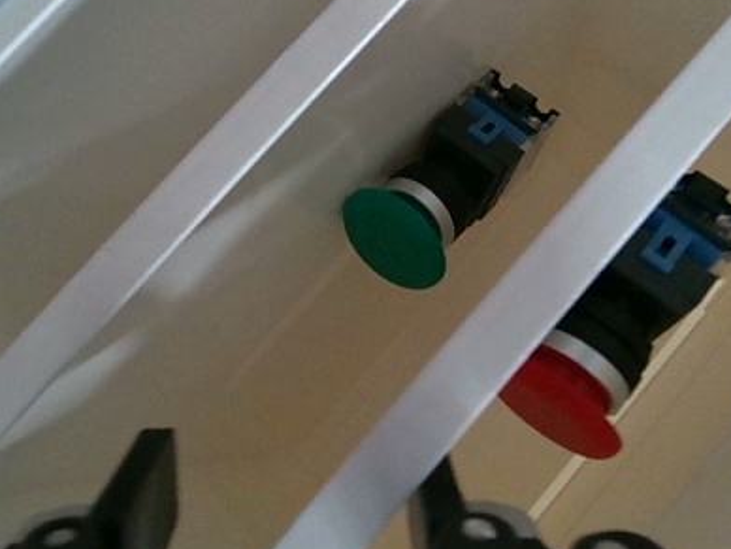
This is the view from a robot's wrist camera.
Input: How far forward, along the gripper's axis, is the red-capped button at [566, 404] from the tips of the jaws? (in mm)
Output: 27 millimetres.
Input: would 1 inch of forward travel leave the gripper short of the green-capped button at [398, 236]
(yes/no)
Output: Yes.
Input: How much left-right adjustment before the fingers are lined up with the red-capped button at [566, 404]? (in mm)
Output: Right by 71 millimetres.
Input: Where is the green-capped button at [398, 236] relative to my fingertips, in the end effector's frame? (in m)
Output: Right by 0.029 metres, up by 0.043 metres, forward by 0.062 metres.
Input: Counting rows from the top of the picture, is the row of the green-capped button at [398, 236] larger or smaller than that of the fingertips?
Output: Smaller.
